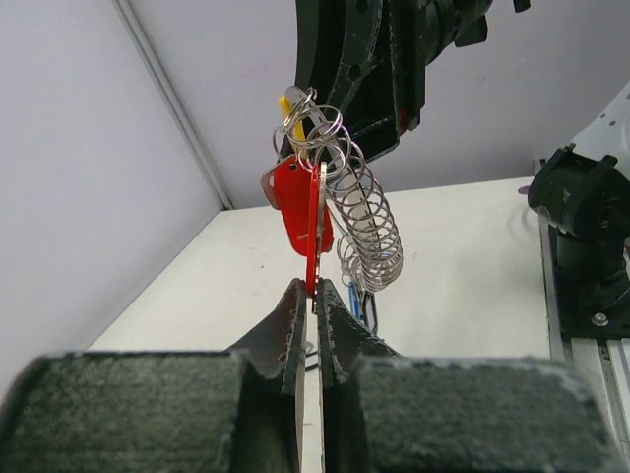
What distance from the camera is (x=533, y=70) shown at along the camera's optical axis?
60.4 centimetres

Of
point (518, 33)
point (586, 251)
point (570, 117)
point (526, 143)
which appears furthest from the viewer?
point (526, 143)

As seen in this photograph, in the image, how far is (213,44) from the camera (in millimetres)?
778

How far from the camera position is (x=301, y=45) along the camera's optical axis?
235 mm

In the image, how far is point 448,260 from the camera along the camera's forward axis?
547 mm

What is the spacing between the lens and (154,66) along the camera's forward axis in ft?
2.774

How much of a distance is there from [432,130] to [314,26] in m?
0.555

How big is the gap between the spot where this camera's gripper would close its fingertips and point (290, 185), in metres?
0.048

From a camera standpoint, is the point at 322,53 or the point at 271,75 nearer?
the point at 322,53

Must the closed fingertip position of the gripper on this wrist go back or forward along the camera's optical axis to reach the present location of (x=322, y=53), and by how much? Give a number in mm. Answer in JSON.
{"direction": "forward", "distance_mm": 79}

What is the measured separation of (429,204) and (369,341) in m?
0.629

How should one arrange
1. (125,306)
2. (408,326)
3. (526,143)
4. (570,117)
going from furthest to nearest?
1. (125,306)
2. (526,143)
3. (570,117)
4. (408,326)

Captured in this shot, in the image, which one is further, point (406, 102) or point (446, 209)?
point (446, 209)

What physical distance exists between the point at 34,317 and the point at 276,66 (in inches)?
24.36

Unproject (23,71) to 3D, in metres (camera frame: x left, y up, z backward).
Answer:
(0.482, 0.278, -0.630)

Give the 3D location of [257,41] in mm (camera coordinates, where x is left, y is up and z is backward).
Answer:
(112, 383, -740)

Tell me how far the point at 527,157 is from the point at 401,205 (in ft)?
0.786

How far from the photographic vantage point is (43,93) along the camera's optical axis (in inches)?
25.79

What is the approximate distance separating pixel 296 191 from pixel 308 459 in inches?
12.46

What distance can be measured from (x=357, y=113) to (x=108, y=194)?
668 mm

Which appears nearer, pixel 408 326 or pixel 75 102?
pixel 408 326

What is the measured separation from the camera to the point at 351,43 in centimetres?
21.2

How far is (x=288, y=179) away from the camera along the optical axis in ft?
0.553

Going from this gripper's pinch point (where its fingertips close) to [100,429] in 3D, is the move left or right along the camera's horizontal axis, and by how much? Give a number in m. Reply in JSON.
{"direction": "left", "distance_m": 0.017}

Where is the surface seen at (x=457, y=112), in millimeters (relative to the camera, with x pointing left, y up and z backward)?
(-254, 228, -687)

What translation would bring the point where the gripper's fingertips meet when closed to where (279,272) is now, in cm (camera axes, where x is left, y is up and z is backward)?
(6.2, -3.7, -51.5)

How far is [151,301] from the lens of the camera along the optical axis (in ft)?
2.409
